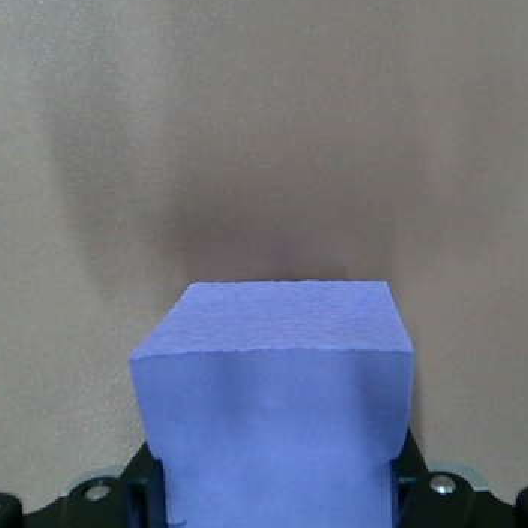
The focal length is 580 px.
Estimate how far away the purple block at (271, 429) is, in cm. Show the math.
Real span ≈ 5.7 cm
Endpoints: (146, 429), (405, 429)
Span in pixels = 405 - 146 = 259 px
Depth = focal length · real span / span in pixels = 580 · 5.7 / 259 = 12.8 cm
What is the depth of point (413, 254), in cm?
18.5
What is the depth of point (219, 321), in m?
0.140
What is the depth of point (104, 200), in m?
0.169
